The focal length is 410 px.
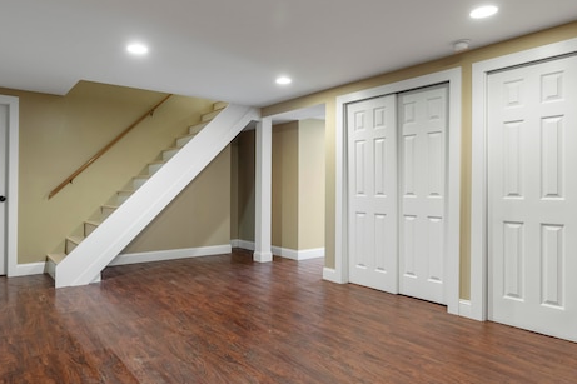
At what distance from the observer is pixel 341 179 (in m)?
4.83

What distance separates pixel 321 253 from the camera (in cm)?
658

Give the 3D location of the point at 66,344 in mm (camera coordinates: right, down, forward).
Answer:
(-1586, 1092, 2788)

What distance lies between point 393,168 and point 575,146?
5.11ft

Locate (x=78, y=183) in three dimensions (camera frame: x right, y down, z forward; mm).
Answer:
(-2852, -119, 5291)

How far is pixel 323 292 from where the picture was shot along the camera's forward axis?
4459 millimetres

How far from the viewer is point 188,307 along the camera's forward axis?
12.4 feet

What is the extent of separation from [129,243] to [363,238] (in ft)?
10.2

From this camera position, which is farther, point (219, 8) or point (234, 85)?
point (234, 85)

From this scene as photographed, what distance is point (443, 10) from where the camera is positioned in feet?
9.42

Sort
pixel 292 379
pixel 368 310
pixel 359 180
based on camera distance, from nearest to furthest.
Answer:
1. pixel 292 379
2. pixel 368 310
3. pixel 359 180

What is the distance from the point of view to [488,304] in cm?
365

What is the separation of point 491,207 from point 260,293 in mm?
2318

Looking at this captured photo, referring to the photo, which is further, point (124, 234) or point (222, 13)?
point (124, 234)

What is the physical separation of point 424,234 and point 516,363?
5.07 ft

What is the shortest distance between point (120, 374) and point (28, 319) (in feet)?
4.89

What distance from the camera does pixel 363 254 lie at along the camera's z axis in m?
4.72

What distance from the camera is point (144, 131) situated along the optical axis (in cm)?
587

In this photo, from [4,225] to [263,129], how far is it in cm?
363

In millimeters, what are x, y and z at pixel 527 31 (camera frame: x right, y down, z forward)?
(1804, -1221, 3308)

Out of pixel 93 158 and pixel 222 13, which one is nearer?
pixel 222 13

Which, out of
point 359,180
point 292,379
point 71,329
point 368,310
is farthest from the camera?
point 359,180

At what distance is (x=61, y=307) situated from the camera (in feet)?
12.0
